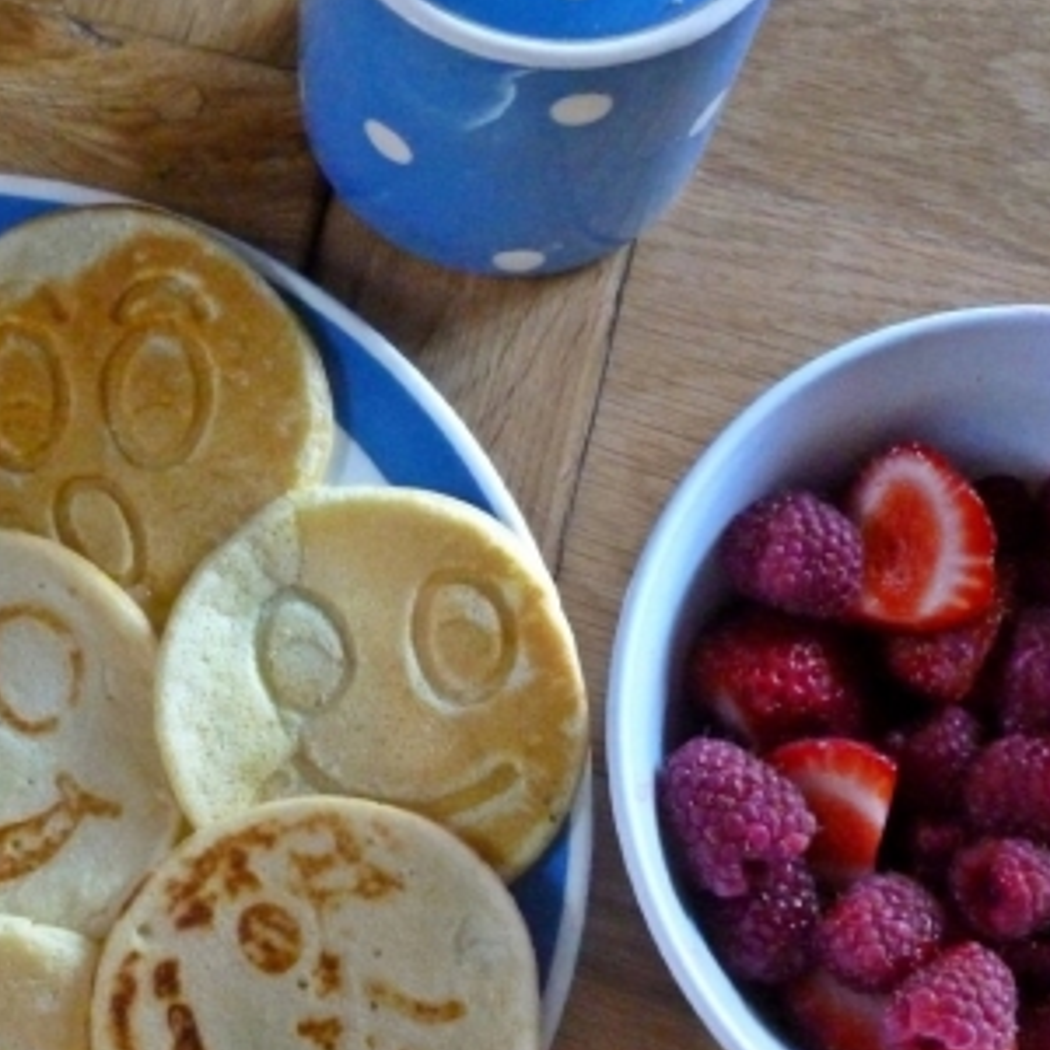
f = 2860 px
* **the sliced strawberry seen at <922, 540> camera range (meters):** 0.49
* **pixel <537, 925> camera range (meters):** 0.50
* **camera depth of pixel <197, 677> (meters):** 0.50
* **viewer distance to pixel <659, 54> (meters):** 0.45
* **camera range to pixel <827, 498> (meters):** 0.50
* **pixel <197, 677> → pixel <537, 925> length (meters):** 0.07
